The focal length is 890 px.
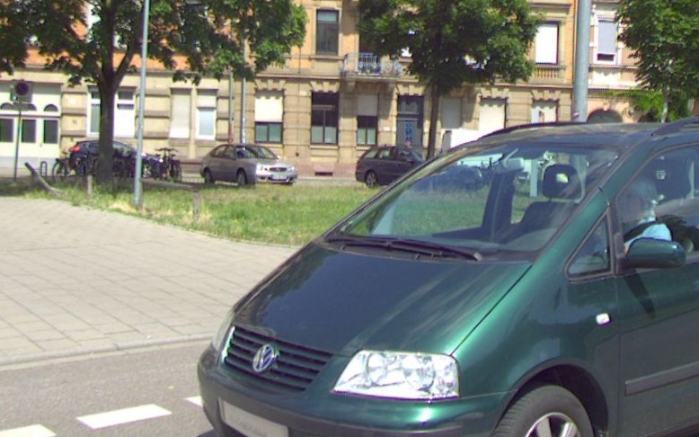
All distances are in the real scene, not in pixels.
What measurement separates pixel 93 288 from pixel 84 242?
142 inches

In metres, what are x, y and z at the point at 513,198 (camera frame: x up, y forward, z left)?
(0.13, 5.76, -1.05)

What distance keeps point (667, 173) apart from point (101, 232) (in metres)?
10.4

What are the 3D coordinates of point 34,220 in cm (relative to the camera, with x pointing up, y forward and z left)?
(-3, 1516, 537)

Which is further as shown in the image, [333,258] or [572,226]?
[333,258]

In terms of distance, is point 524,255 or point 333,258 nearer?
point 524,255

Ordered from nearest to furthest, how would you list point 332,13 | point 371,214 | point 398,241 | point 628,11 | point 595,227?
point 595,227 < point 398,241 < point 371,214 < point 628,11 < point 332,13

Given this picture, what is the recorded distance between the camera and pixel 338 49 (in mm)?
39549

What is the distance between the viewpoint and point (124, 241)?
12613 millimetres

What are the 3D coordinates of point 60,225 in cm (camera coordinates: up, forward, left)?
(-10, 1456, 473)

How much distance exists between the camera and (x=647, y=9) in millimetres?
17546

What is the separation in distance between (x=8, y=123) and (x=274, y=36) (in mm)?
21107

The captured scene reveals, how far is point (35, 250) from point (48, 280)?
7.67 ft

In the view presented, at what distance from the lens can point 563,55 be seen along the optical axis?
4114cm

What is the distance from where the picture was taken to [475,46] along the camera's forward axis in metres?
23.1

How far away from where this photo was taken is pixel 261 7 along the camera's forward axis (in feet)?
74.6

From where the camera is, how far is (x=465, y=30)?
907 inches

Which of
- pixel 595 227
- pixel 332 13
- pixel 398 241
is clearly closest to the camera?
pixel 595 227

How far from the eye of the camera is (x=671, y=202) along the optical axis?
5069 mm

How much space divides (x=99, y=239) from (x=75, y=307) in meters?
4.71

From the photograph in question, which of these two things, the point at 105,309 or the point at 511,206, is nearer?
the point at 511,206

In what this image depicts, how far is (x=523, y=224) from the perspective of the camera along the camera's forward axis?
578cm

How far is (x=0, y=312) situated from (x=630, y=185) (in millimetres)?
5846
